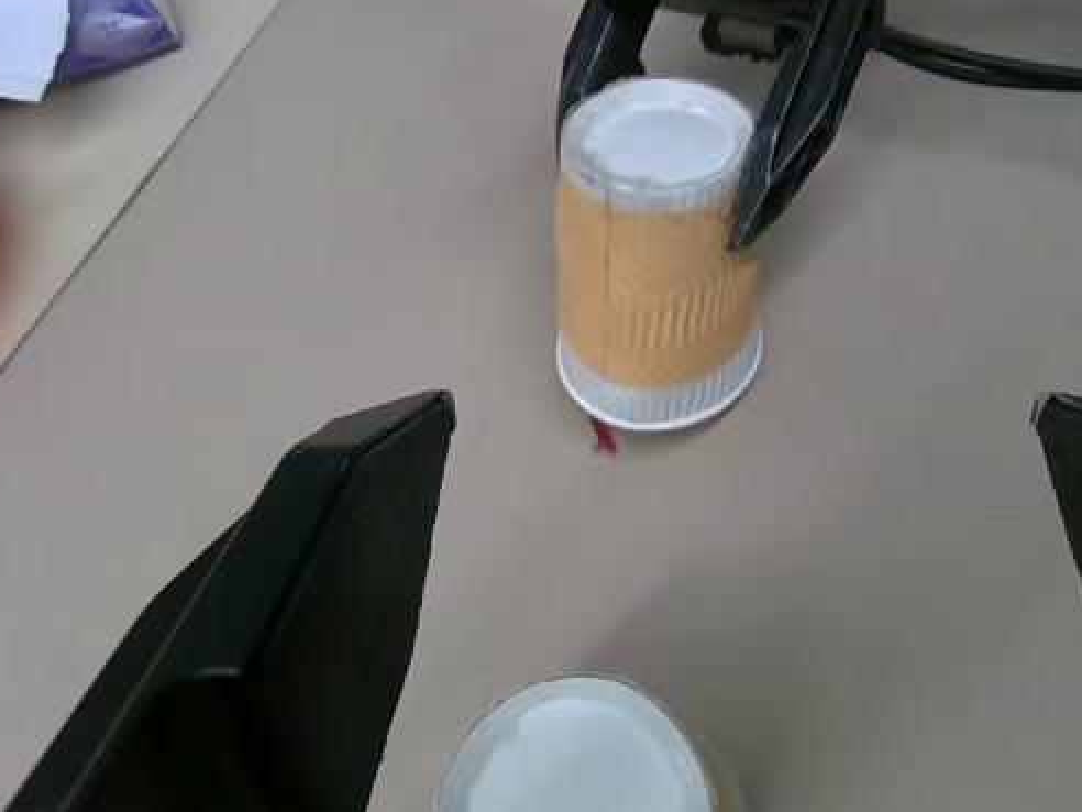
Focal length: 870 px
**What's the grasp width for the held cup seen at (654,258)? Give it in cm.**
5.5

**How long is the held cup seen at (654,258)? Give it in cm.**
10.5

**please estimate depth for the held cup seen at (654,258)
Give it in cm.**
23.7

